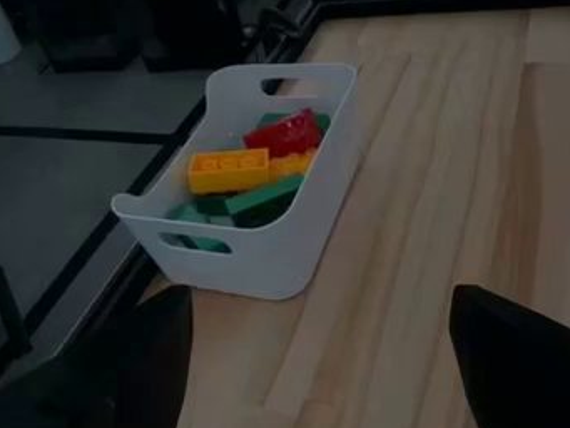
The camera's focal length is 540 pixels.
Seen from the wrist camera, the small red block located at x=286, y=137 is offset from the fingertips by 0.7 centimeters to the left.
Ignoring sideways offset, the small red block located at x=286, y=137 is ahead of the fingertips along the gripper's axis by 36.4 centimeters.
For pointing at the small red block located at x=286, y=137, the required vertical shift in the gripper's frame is down.
